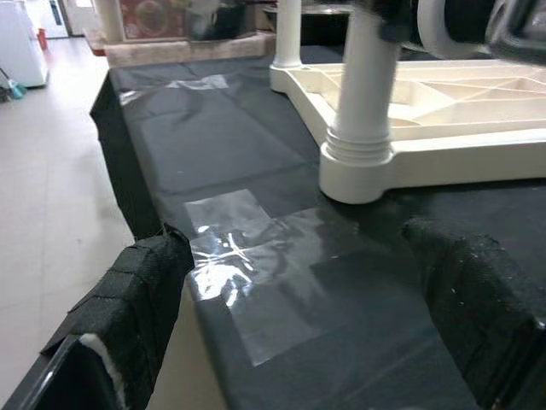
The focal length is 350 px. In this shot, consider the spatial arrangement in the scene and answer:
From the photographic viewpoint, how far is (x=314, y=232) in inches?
9.75

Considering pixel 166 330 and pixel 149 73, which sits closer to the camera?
pixel 166 330

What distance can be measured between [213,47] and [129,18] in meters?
0.251

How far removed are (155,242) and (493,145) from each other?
0.290 metres

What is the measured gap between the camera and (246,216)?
266mm

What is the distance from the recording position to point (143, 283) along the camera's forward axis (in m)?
0.074

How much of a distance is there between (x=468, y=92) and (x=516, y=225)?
0.253 m

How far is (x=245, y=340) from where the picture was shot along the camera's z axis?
6.83 inches

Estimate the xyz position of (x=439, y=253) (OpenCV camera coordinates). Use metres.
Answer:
(0.041, 0.013, 0.086)

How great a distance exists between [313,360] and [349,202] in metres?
0.141

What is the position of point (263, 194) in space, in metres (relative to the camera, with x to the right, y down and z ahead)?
(-0.009, -0.006, 0.293)

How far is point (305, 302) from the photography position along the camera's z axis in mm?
193

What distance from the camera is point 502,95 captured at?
427 mm

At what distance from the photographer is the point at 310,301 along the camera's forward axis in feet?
0.637

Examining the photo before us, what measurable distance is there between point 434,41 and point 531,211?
166mm

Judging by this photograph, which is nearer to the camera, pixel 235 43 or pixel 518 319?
pixel 518 319

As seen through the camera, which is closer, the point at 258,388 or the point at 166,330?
the point at 166,330

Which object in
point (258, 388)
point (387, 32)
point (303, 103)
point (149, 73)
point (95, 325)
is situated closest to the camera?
point (95, 325)

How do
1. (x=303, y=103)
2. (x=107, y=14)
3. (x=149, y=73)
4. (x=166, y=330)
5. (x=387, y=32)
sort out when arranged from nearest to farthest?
1. (x=166, y=330)
2. (x=387, y=32)
3. (x=303, y=103)
4. (x=149, y=73)
5. (x=107, y=14)

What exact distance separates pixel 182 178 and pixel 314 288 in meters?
0.173

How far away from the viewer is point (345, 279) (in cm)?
20.7

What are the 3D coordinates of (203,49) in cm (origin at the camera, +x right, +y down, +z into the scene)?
(-22.2, -47.8, 110.0)

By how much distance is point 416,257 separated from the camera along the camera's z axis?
0.099m
